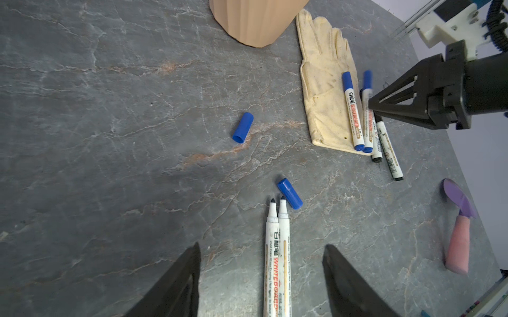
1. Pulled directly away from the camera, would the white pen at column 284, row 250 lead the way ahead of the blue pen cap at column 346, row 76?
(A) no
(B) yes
A
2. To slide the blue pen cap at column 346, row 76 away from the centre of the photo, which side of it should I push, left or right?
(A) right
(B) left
B
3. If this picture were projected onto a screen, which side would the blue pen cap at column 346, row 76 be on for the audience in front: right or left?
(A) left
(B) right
B
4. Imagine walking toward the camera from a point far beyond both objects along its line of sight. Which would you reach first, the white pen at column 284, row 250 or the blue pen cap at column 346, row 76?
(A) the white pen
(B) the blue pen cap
B
